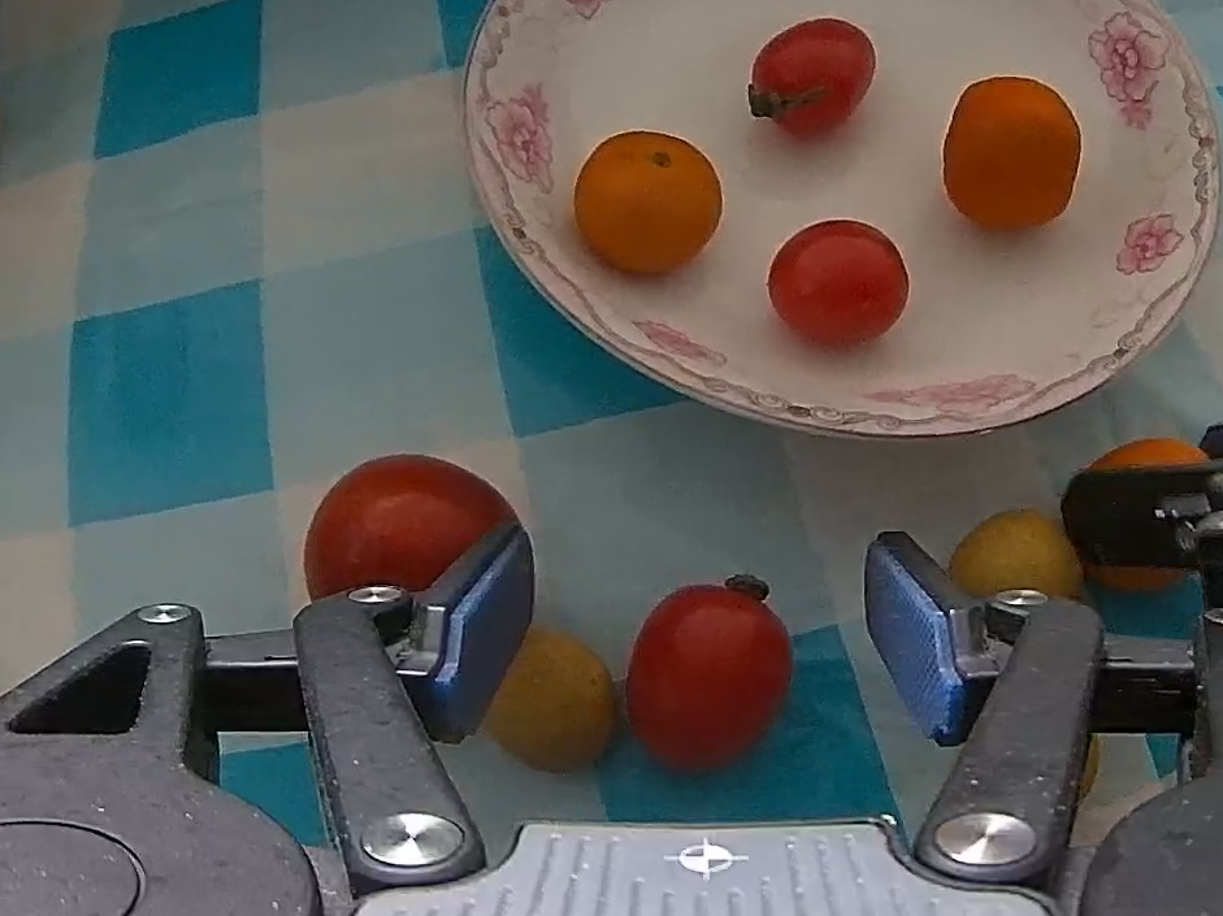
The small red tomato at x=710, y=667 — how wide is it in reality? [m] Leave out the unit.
0.030
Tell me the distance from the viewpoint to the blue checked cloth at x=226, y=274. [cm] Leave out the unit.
22.6
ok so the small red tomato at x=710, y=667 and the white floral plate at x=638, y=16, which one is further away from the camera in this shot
white floral plate
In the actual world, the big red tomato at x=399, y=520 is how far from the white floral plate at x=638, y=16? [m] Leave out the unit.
0.155
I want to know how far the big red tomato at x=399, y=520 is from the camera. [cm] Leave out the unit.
16.1
